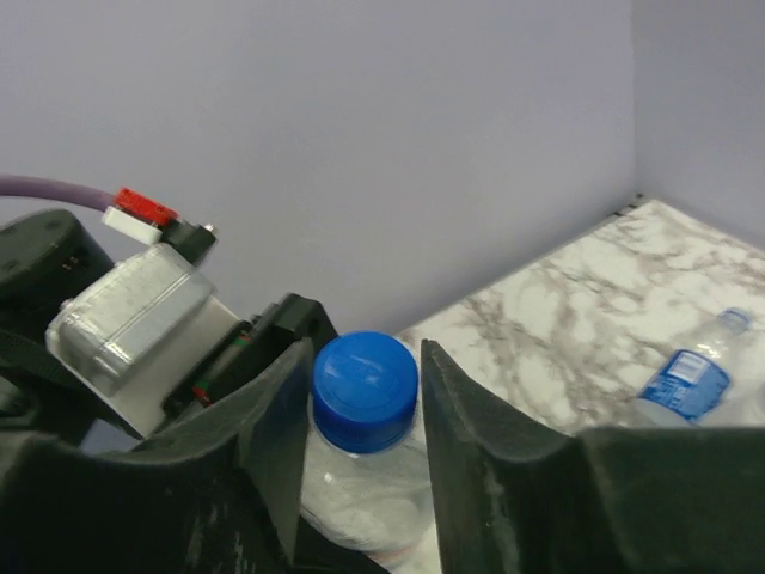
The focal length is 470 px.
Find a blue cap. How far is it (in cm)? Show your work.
Location: (365, 371)
Endpoints: (365, 331), (365, 452)
Apparent size = 452 − 331 = 121 px
Real size ≈ 3.3 cm
Distance from the camera = focal length × real size / apparent size = 470 × 3.3 / 121 = 12.8 cm
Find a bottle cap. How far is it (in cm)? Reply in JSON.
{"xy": [734, 317], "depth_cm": 54.0}
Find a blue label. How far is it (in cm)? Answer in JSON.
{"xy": [689, 385], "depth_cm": 49.1}
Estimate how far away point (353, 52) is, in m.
0.549
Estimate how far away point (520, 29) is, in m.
0.602
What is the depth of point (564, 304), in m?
0.694
